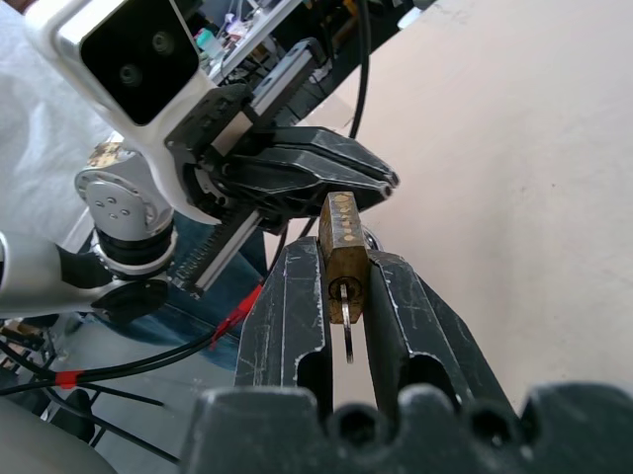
How far apart are the spot at 479,295 and the spot at 305,68 in real space, point to point (centimetres)? Roughly is fine. Roughly 16 cm
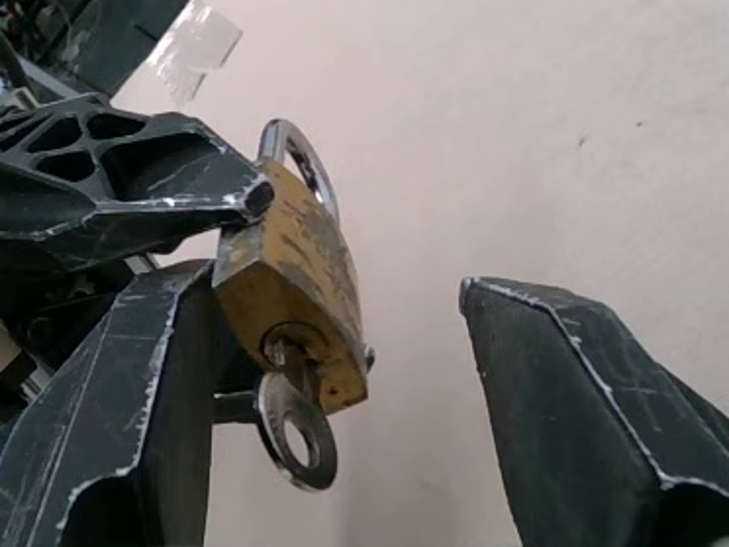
How far apart are the spot at 0,269 and the spot at 716,232 in real space, point to point (centimetres)? Roughly is fine. Roughly 16 cm
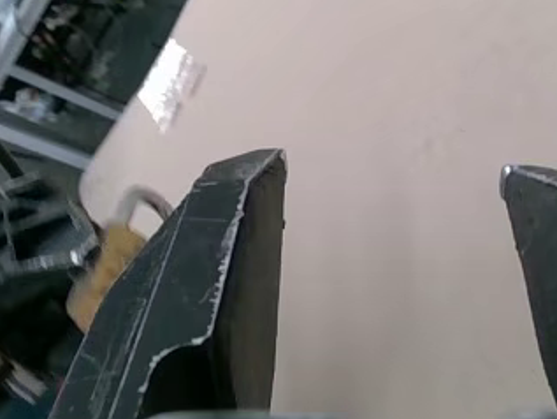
How far apart are the spot at 20,189 and the spot at 399,169 in real space, point to point (centimetres)? Roughly is fine. Roughly 14 cm
